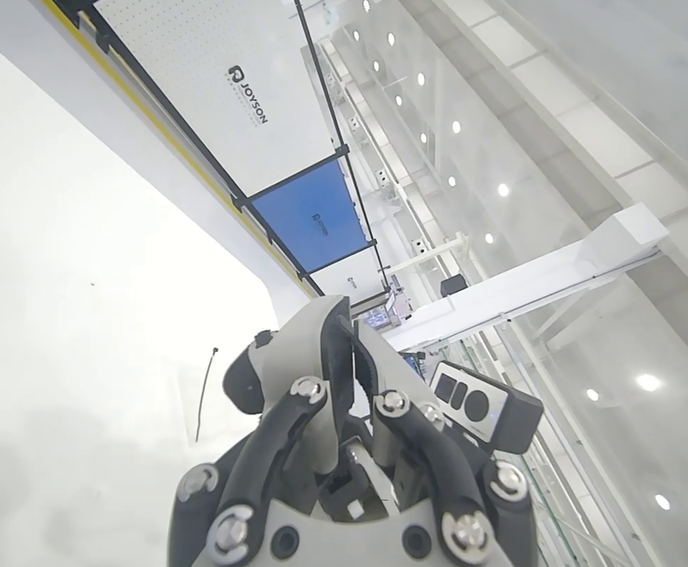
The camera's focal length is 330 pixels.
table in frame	Yes
